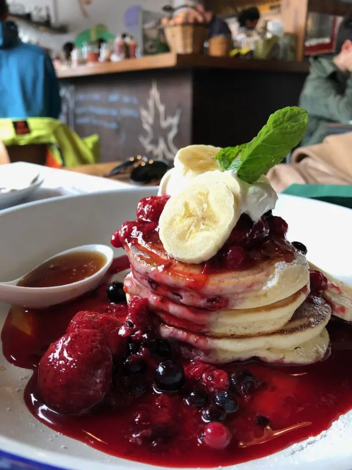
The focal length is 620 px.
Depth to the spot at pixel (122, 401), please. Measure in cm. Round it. 27 centimeters.
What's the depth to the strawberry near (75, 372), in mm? 266 millimeters.
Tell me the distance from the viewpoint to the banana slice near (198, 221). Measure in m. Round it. 0.30 meters.
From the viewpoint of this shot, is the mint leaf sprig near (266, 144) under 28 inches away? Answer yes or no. Yes.
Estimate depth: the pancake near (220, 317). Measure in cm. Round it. 30 centimeters.
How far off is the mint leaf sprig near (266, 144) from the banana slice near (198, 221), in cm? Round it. 5 centimeters.
